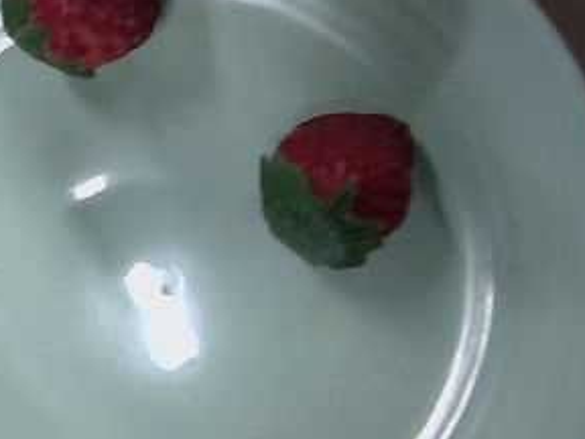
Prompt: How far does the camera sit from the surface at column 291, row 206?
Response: 20.8 centimetres

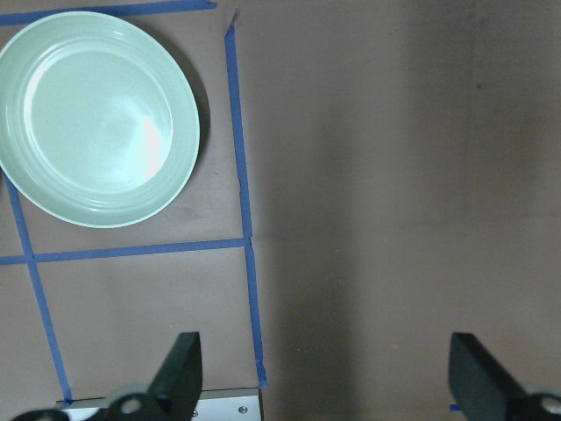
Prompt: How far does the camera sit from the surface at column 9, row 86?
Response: 37.9 centimetres

